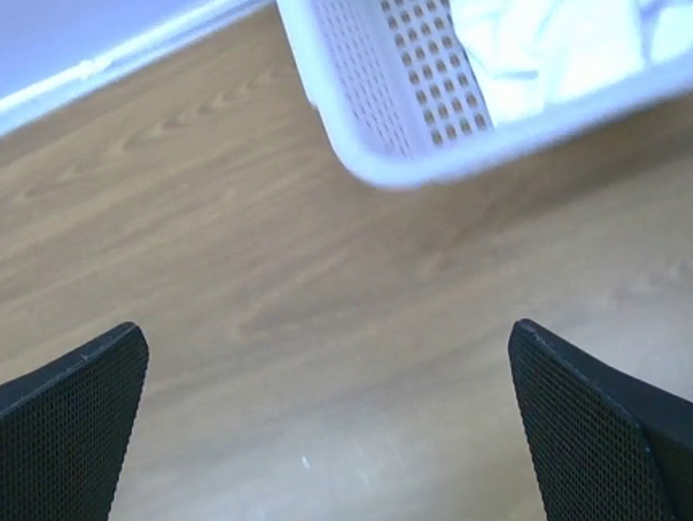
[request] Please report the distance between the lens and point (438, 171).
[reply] Approximately 28.6 centimetres.
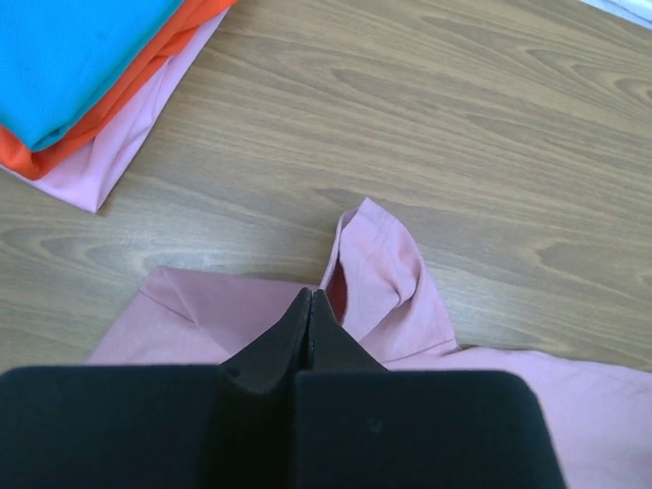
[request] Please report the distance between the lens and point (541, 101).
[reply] Approximately 33.9 centimetres.
